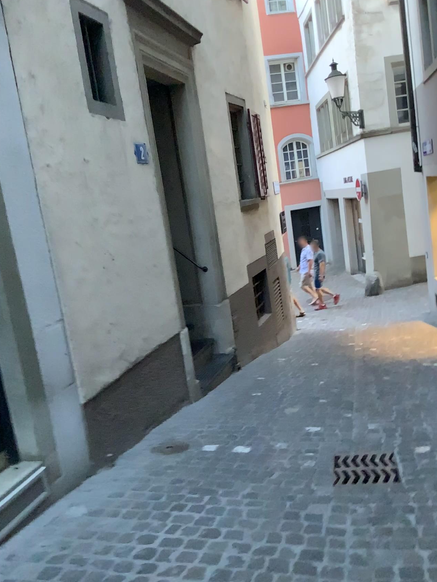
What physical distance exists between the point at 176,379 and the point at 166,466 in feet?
4.52

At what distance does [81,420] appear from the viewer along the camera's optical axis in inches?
134

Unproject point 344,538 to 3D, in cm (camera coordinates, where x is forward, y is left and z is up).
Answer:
(247, -56, -111)

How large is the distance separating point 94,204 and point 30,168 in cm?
69

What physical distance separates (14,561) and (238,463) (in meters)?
1.43

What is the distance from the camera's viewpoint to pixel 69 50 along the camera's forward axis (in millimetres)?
3545

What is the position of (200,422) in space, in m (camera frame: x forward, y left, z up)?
(4.29, 0.14, -1.03)

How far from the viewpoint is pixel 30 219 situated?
3.02m

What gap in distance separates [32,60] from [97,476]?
97.3 inches

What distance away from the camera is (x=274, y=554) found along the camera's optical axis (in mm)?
2367

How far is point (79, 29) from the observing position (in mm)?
3737

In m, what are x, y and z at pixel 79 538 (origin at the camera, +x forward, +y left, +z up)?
(2.58, 0.65, -1.16)

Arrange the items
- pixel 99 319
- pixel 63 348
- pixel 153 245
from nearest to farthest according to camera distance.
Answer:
pixel 63 348 → pixel 99 319 → pixel 153 245

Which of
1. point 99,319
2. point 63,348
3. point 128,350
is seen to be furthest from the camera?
point 128,350

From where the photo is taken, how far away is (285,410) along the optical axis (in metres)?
4.55

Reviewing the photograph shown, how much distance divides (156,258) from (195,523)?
7.95 ft

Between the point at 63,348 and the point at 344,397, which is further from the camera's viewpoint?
the point at 344,397

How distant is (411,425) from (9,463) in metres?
2.69

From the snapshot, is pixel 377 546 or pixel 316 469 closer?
pixel 377 546

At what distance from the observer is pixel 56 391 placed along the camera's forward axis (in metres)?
3.11

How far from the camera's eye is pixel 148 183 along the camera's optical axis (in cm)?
453

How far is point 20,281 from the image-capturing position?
113 inches

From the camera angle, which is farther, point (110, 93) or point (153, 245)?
point (153, 245)
